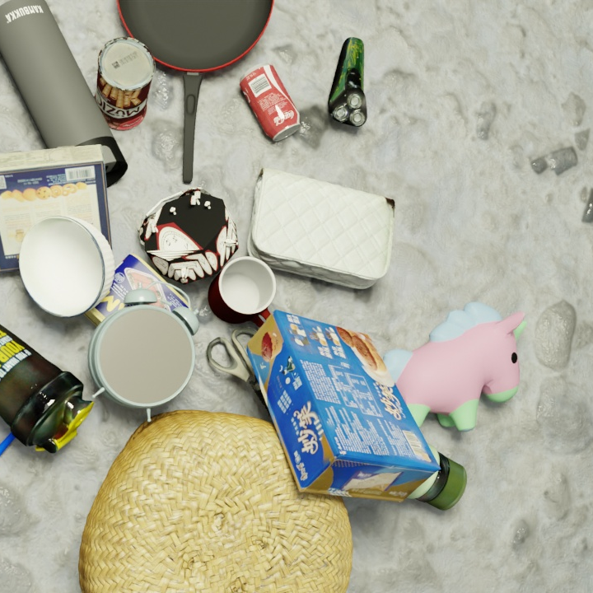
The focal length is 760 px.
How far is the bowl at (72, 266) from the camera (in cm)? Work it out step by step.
Edge pixels: (64, 216), (64, 317)
Physical span ≈ 11.9 cm
Span in the image = 317 − 216 = 101 px
Distance = focal length × physical span / span in the image = 760 × 11.9 / 101 = 89.5 cm
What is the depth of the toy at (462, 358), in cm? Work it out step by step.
Edge pixels: (400, 392), (524, 314)
Physical span ≈ 19.4 cm
Span in the image = √((524 − 400)² + (392 − 314)²) = 146 px
Distance = focal length × physical span / span in the image = 760 × 19.4 / 146 = 101.0 cm
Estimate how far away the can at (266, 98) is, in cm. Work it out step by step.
Edge pixels: (253, 70), (289, 136)
Physical span ≈ 10.4 cm
Span in the image = √((289 − 253)² + (136 − 70)²) = 75 px
Distance = focal length × physical span / span in the image = 760 × 10.4 / 75 = 105.4 cm
